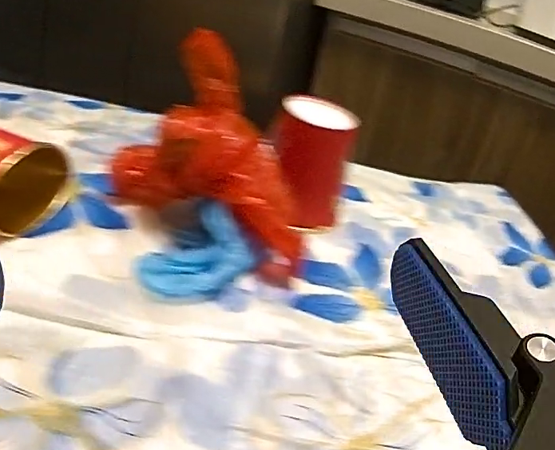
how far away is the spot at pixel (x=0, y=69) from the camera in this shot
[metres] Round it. That's 1.14 m.
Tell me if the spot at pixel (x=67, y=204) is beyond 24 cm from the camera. Yes
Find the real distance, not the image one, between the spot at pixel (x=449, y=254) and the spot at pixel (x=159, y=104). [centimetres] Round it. Close to 79 cm.
